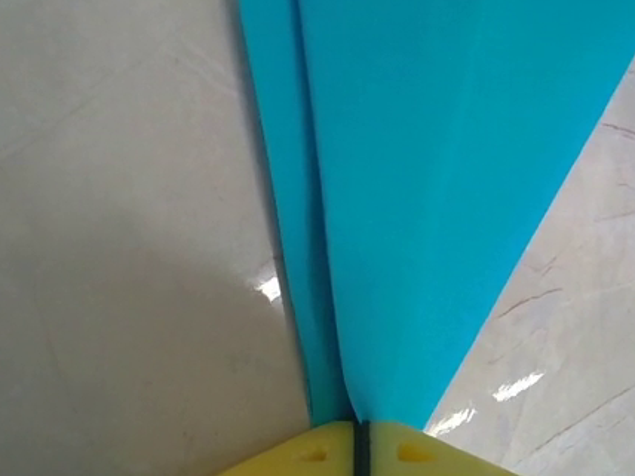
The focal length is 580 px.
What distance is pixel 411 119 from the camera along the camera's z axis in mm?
84

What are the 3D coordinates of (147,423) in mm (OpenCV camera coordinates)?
(-21, 23, 75)

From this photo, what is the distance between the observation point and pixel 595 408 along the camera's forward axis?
136mm

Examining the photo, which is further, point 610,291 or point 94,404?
point 610,291

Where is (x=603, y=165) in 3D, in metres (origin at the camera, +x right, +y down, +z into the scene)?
(0.058, -0.015, 0.114)

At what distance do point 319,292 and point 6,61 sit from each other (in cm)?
4.6

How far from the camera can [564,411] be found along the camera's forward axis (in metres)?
0.128

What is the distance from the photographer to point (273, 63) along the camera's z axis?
0.071m

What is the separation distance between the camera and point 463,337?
0.104 meters

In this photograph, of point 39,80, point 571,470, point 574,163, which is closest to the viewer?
point 39,80

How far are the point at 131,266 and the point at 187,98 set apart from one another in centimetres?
2.0

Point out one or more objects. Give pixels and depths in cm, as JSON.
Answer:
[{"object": "paper", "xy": [411, 103], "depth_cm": 8.4}]

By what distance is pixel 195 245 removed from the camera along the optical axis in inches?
2.85

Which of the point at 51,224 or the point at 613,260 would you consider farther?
the point at 613,260

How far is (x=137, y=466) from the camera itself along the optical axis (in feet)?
0.248

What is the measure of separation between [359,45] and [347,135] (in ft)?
0.039

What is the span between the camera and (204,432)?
79mm

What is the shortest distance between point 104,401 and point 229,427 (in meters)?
0.018
